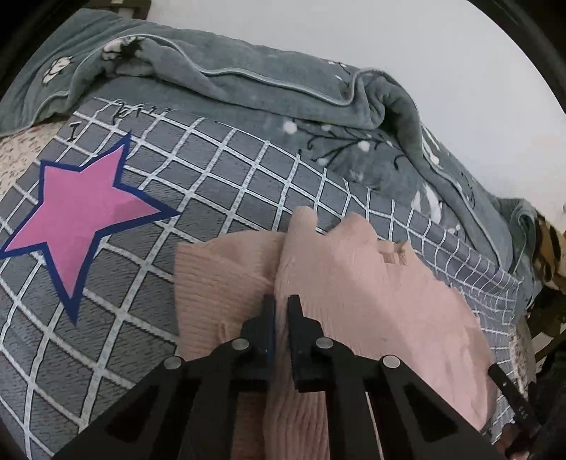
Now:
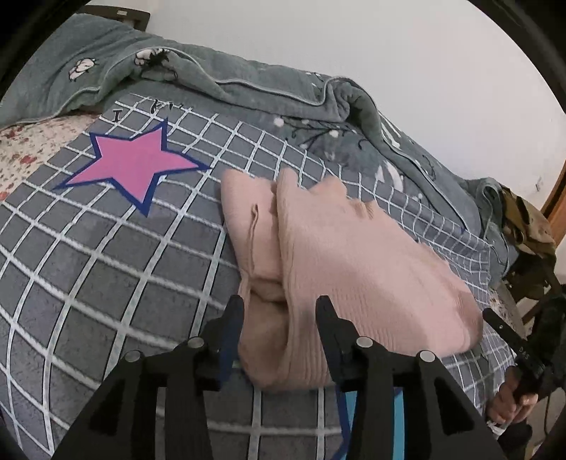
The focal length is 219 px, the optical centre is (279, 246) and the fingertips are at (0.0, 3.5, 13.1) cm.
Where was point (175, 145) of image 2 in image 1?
[133, 176]
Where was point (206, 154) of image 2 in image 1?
[174, 187]
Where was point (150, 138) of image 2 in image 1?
[104, 166]
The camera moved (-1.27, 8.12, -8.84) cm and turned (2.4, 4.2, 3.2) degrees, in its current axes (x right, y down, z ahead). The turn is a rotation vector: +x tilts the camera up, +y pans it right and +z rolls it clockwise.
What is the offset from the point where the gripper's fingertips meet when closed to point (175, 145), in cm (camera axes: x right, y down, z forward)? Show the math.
Match in image 1: (133, 176)
Lens distortion: too large to triangulate
Estimated depth ≈ 24.2 cm
Right of the camera ≈ -13.7 cm
Down from the camera ≈ -13.2 cm
Offset = (right, down, depth) - fingertips = (-13.7, -13.2, 24.2) - (0.0, 3.5, 13.1) = (-13.7, -16.7, 11.1) cm
Between the fingers? no
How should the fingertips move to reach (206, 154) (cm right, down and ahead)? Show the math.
Match in image 1: (174, 187)
Lens distortion: large, but it has little effect on this depth
Corrected for the turn = (174, 187) rotated by (-2.4, -4.2, -3.2) degrees = (152, 201)
Shift in x = 152 - 206 = -54 px
Pixels from centre = 152 - 279 = -127 px
Depth = (focal length * move right - pixels from centre * move ahead) / shift = (219 * (-1.27) - (-127) * (-8.84)) / (-54) = (-278.13 - 1122.68) / (-54) = -1400.81 / (-54) = 25.9 cm
Right of the camera ≈ -9.7 cm
Down from the camera ≈ -12.2 cm
Offset = (right, down, depth) - fingertips = (-9.7, -12.2, 25.9) - (0.0, 3.5, 13.1) = (-9.7, -15.7, 12.8) cm
Between the fingers? no
